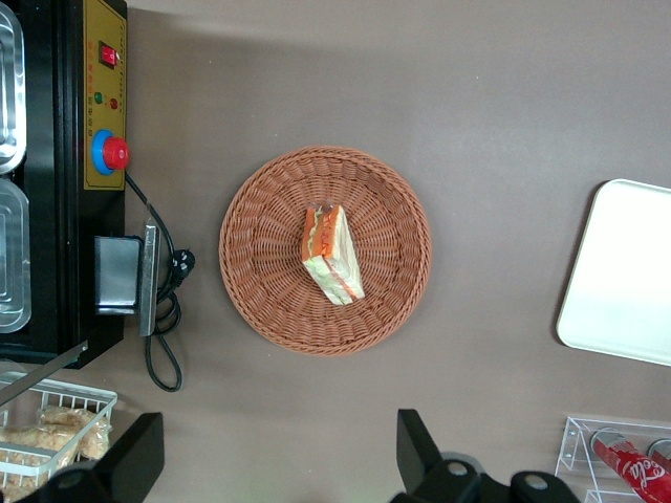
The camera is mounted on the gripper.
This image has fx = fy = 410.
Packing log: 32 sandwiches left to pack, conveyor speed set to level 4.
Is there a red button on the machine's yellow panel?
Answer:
Yes, there is.
What's the length of the vector from the round reddish-brown basket @ <263, 304> to the sandwich @ <333, 255>?
Answer:
Measured point to point, the round reddish-brown basket @ <263, 304> and the sandwich @ <333, 255> are 171 millimeters apart.
What's the camera's distance to the round reddish-brown basket @ <263, 304>?
Answer:
The round reddish-brown basket @ <263, 304> lies at roughly 599 millimeters from the camera.
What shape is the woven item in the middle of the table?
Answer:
Round
What is the distance between the camera and the sandwich @ <333, 255>?
Answer:
The z-distance from the camera to the sandwich @ <333, 255> is 484 millimeters.
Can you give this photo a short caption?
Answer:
Sandwich in a wicker basket beside a machine
Which is the far one, the surface at <423, 218> or the surface at <446, 355>?
Answer:
Seen from the camera, of the surface at <423, 218> and the surface at <446, 355> the further one is the surface at <446, 355>.
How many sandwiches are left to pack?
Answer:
There are 32 sandwiches left to pack.
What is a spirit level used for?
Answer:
A spirit level is used to check whether a surface is perfectly horizontal or vertical.
